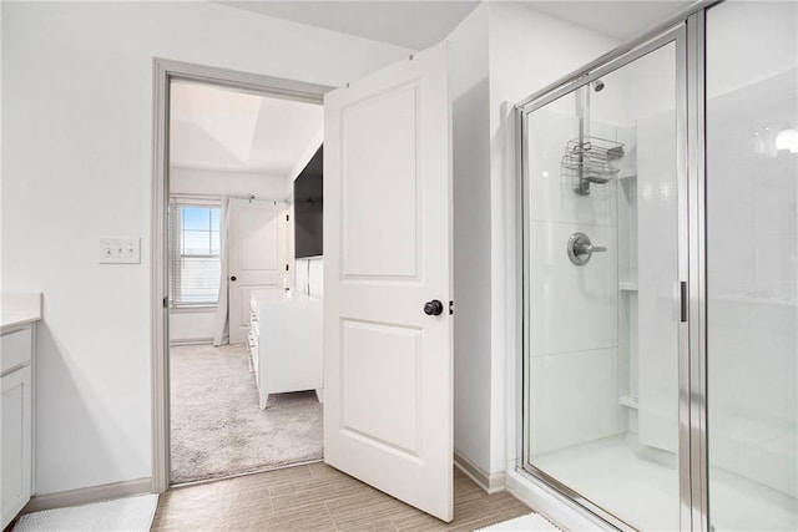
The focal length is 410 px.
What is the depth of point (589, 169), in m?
1.962
